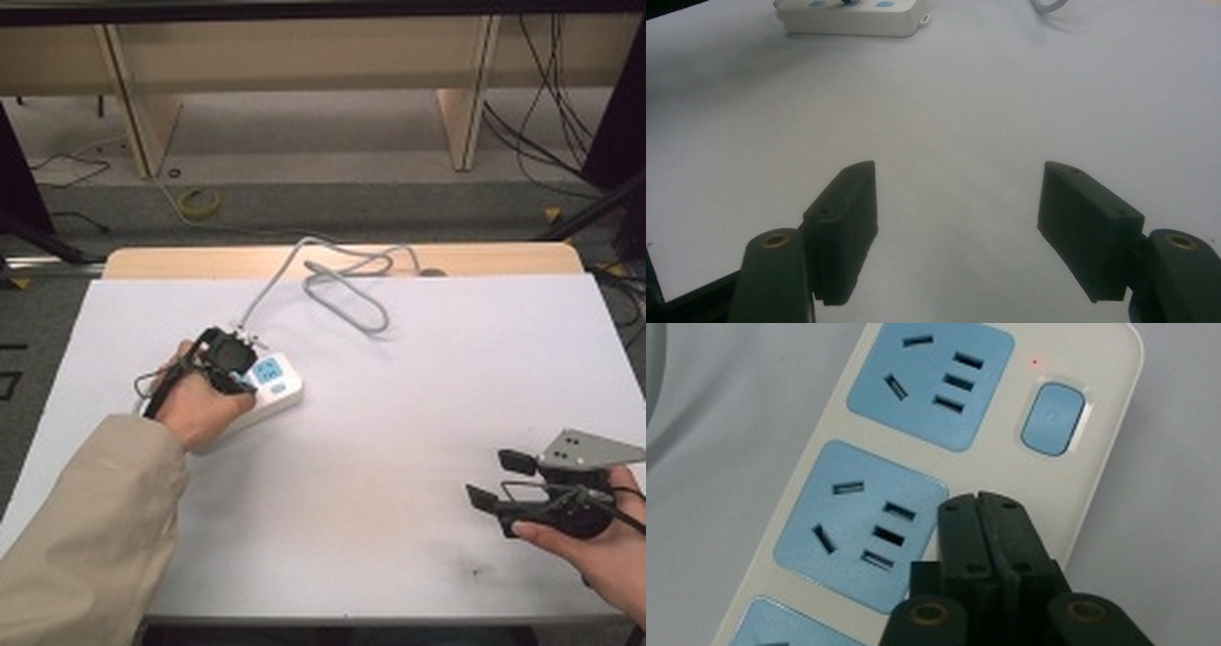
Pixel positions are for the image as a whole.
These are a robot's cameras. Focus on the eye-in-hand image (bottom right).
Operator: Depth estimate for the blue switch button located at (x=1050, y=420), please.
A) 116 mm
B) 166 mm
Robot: A)
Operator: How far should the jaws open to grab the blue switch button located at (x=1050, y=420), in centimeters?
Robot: 1.1 cm
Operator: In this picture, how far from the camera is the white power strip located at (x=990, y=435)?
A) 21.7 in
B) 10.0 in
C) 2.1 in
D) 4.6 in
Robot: D)
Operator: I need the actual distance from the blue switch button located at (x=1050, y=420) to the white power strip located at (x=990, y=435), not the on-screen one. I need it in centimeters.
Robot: 1.5 cm
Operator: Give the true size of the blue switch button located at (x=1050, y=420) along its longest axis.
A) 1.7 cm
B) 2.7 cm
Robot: A)
